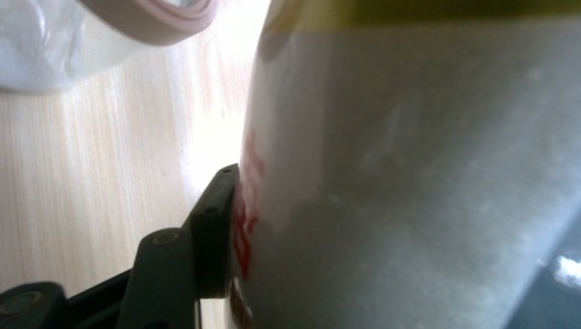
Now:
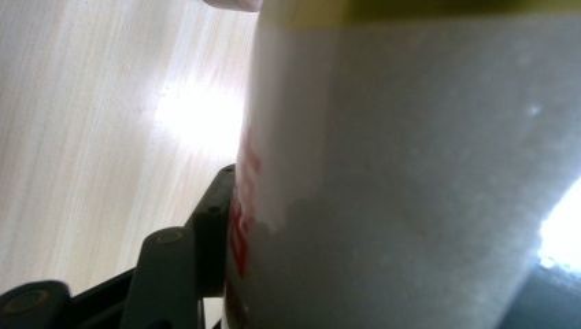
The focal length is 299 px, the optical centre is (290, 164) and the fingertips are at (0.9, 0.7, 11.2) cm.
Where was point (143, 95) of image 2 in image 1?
[162, 160]
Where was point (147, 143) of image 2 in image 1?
[185, 200]
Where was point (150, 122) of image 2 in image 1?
[179, 181]
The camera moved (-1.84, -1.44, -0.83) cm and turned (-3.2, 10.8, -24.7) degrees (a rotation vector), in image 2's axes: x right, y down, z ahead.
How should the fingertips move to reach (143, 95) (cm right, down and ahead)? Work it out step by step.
In image 1: (162, 160)
Lens distortion: small
With the camera's turn undone = (162, 160) rotated by (3.2, -10.8, 24.7) degrees = (108, 70)
Shift in x = 108 - 143 = -35 px
Pixels from centre = 108 - 290 = -182 px
Depth = (focal length × move right - pixels from centre × move ahead) / shift = (299 × (-1.84) - (-182) × (-0.83)) / (-35) = (-550.16 - 151.06) / (-35) = -701.22 / (-35) = 20.0 cm
Right of the camera = (x - centre x) × depth / focal length = (143 - 290) × 20.0 / 299 = -9.8 cm
Down from the camera = (y - centre y) × depth / focal length = (95 - 164) × 20.0 / 299 = -4.6 cm
Offset = (right, down, depth) - fingertips = (-9.8, -4.6, 20.0) - (0.9, 0.7, 11.2) = (-10.7, -5.3, 8.8) cm
Would closing now pinch that exact spot? no
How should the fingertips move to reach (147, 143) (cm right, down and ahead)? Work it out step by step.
In image 1: (185, 200)
Lens distortion: small
With the camera's turn undone = (185, 200) rotated by (3.2, -10.8, 24.7) degrees = (116, 122)
Shift in x = 116 - 147 = -31 px
Pixels from centre = 116 - 290 = -174 px
Depth = (focal length × move right - pixels from centre × move ahead) / shift = (299 × (-1.84) - (-174) × (-0.83)) / (-31) = (-550.16 - 144.42) / (-31) = -694.58 / (-31) = 22.4 cm
Right of the camera = (x - centre x) × depth / focal length = (147 - 290) × 22.4 / 299 = -10.7 cm
Down from the camera = (y - centre y) × depth / focal length = (143 - 164) × 22.4 / 299 = -1.6 cm
Offset = (right, down, depth) - fingertips = (-10.7, -1.6, 22.4) - (0.9, 0.7, 11.2) = (-11.6, -2.3, 11.2) cm
Would closing now pinch that exact spot? no
